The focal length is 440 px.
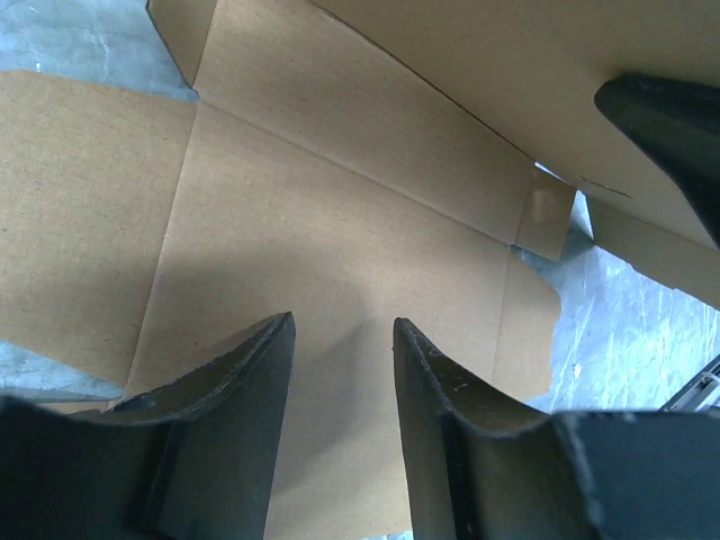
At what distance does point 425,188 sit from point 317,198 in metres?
0.06

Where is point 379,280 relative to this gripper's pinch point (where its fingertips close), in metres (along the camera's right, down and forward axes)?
(0.014, -0.014, 0.030)

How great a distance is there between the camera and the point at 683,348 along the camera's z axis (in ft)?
1.36

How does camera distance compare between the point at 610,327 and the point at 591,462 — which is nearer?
the point at 591,462

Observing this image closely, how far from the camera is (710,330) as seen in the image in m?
0.47

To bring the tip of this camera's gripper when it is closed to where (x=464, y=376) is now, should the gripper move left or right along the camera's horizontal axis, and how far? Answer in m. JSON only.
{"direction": "right", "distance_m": 0.028}

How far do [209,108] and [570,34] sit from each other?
102mm

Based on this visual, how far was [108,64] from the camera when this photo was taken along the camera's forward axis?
0.12 metres

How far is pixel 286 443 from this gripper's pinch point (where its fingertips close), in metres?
0.05

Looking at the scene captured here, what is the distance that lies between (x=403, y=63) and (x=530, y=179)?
0.10 meters

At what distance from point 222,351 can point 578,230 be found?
0.803 feet

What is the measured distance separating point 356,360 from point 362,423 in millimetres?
26

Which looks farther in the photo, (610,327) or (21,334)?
(610,327)

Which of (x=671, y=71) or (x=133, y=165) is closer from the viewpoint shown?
(x=671, y=71)

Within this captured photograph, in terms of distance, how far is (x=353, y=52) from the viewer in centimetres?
16.6

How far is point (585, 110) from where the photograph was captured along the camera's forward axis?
0.13m

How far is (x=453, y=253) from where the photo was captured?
0.21 m

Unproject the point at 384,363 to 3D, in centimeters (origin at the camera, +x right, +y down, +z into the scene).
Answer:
(1.1, 3.8, 18.2)

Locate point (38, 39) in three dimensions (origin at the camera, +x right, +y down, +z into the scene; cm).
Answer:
(-8.2, -6.0, 11.2)

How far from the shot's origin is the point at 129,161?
0.12m

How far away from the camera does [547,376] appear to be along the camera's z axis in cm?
26.2

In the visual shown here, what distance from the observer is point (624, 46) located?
3.57 inches

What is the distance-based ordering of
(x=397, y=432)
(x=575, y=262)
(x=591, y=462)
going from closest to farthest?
(x=591, y=462), (x=397, y=432), (x=575, y=262)

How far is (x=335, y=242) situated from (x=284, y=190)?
0.03m

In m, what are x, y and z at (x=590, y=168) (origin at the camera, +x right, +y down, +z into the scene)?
(0.099, -0.045, 0.187)

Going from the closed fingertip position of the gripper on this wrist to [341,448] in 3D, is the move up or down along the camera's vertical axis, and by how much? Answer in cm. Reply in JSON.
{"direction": "down", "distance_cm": 5.0}

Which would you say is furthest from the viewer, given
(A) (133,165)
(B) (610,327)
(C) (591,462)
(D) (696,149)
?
(B) (610,327)
